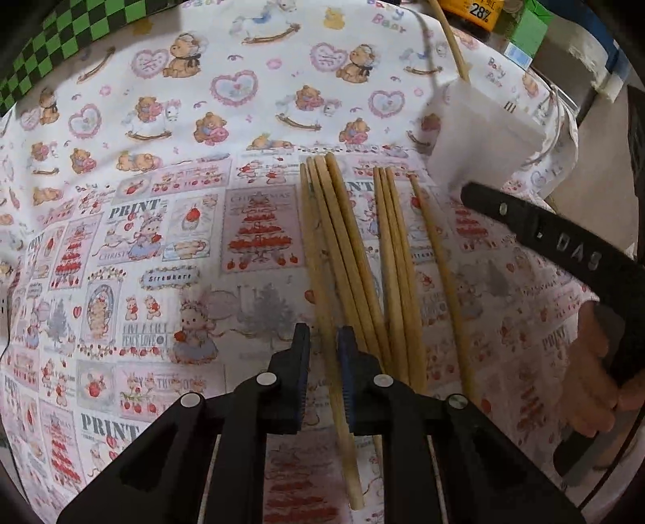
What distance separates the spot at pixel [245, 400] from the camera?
6.5 centimetres
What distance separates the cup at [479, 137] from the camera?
14.3 centimetres
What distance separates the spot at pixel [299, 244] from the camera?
15.9 centimetres
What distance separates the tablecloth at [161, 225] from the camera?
15.4 centimetres
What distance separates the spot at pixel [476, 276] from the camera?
16.5 centimetres
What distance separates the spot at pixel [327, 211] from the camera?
17.4 centimetres
